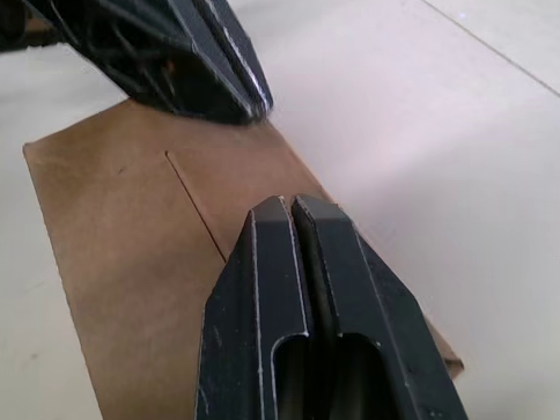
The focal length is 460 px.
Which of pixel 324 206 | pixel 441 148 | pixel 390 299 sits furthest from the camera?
pixel 441 148

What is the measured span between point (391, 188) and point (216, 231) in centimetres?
11.2

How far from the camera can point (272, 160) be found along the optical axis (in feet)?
0.371

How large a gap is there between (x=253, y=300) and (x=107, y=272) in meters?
0.056

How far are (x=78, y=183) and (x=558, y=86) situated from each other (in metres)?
0.240

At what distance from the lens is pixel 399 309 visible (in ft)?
0.221

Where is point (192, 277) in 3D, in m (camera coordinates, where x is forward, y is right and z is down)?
(0.101, -0.019, 0.015)

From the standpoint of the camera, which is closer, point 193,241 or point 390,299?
point 390,299

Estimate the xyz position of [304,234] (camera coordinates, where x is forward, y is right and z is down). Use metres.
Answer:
(0.082, 0.004, 0.004)

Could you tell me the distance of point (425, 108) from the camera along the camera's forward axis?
230 mm

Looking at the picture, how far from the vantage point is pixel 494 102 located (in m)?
0.236

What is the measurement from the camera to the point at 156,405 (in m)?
0.088

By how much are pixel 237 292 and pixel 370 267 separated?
0.021 metres

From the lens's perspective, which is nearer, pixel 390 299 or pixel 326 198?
pixel 390 299

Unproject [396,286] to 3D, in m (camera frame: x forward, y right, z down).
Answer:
(0.071, 0.018, 0.012)

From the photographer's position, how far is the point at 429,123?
0.735 ft

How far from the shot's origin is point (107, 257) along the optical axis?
0.351 feet

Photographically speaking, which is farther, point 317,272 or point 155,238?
point 155,238

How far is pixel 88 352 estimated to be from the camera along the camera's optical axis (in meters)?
0.096

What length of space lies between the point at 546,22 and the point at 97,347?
29.8 cm

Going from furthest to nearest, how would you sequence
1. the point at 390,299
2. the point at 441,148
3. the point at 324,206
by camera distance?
the point at 441,148, the point at 324,206, the point at 390,299

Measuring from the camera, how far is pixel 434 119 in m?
0.226
